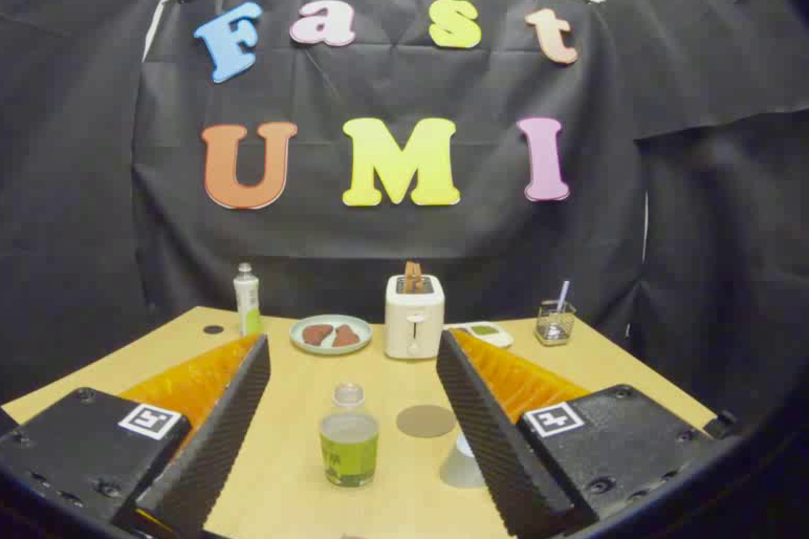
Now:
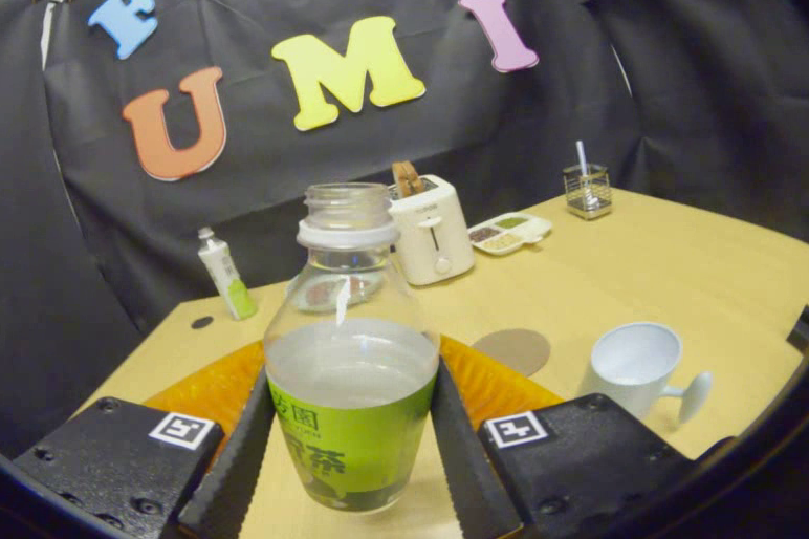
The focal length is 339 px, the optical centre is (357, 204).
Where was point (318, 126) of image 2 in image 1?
[360, 205]
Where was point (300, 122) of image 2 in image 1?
[347, 197]
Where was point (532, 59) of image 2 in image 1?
[563, 192]
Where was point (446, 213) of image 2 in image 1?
[431, 315]
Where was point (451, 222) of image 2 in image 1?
[431, 322]
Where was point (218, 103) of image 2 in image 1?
[285, 156]
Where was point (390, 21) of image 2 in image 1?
[452, 126]
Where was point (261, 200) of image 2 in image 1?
[295, 250]
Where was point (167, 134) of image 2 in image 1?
[234, 167]
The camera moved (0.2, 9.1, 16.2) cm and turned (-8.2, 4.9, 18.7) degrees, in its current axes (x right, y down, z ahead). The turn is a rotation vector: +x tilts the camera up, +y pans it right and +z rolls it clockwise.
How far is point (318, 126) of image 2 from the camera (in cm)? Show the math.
Match in image 1: (360, 205)
Lens distortion: too large to triangulate
Depth: about 80.2 cm
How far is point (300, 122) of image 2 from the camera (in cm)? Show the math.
Match in image 1: (347, 197)
Lens distortion: too large to triangulate
Depth: about 79.9 cm
